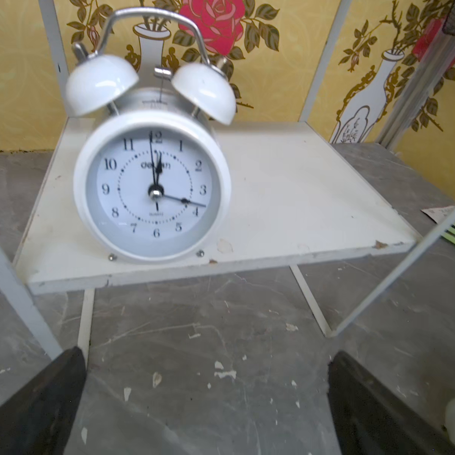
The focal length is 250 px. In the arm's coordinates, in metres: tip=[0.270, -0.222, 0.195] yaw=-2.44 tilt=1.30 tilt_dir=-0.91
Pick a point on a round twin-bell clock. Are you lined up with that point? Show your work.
Round twin-bell clock: at (151, 169)
Going straight down, the gripper lands at: (172, 449)
Offset right in the picture: about -0.028 m
Offset up in the picture: about 0.071 m
Picture right, in the arm's axes = (cos(yaw), sin(yaw)) = (cos(-2.44), sin(-2.44)) = (-0.764, -0.645)
Picture up, in the arm's axes = (-sin(yaw), cos(yaw)) = (0.645, -0.764)
Move = offset right * picture right + offset up * picture up = -0.028 * (-0.764, -0.645) + 0.071 * (0.645, -0.764) = (0.067, -0.036) m
Target = tip + move = (0.270, -0.222) + (0.067, -0.036) = (0.337, -0.258) m
Distance to move = sqrt(0.067^2 + (-0.036)^2) = 0.076 m
Lined up (within 0.02 m)? 0.076 >= 0.02, so no
